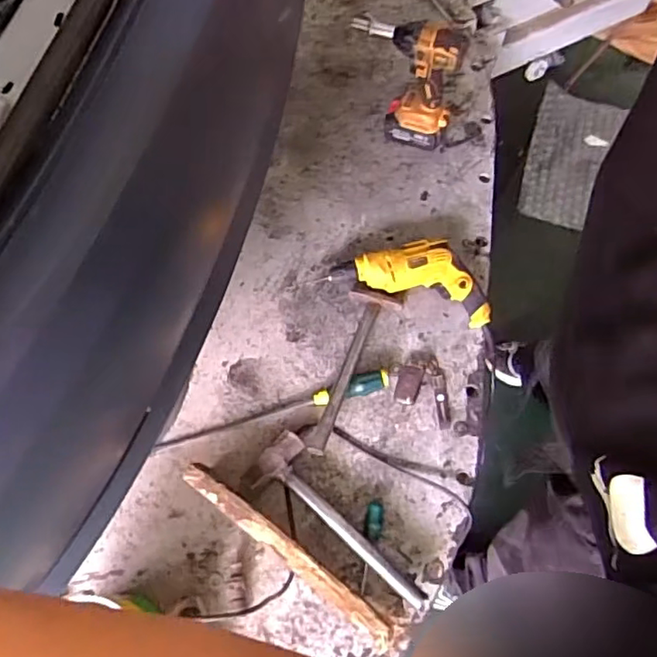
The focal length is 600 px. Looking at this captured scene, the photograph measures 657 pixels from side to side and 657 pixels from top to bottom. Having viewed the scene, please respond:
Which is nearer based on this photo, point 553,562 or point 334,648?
point 553,562

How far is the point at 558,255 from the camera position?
1.667m

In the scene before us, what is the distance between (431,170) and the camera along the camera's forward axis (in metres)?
1.178

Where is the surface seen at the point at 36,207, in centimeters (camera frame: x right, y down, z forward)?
(-20.4, -8.5, 42.1)

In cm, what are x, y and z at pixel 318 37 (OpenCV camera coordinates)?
(-2.1, -63.9, 131.9)

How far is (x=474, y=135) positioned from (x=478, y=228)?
0.216 metres

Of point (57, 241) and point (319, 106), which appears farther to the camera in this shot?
point (319, 106)

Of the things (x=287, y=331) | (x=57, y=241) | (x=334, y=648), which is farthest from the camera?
(x=287, y=331)

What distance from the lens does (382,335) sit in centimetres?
104.1

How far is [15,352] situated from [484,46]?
135.4 cm

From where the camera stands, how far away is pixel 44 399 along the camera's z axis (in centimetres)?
41.8

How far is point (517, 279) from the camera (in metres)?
1.630

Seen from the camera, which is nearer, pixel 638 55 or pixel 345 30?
pixel 345 30

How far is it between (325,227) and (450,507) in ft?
1.791

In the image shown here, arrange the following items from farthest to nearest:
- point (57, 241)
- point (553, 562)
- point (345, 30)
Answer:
point (345, 30)
point (553, 562)
point (57, 241)

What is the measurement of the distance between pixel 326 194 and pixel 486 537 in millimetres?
797

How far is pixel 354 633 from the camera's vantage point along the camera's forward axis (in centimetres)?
86.3

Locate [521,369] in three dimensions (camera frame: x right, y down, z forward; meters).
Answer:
(0.484, 0.102, 1.492)

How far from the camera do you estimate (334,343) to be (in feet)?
3.416

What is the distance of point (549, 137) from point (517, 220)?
31.1 centimetres

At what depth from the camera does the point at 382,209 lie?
1.146 metres

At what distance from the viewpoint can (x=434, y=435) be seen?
0.973 metres

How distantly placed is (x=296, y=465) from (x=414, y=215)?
1.703 ft
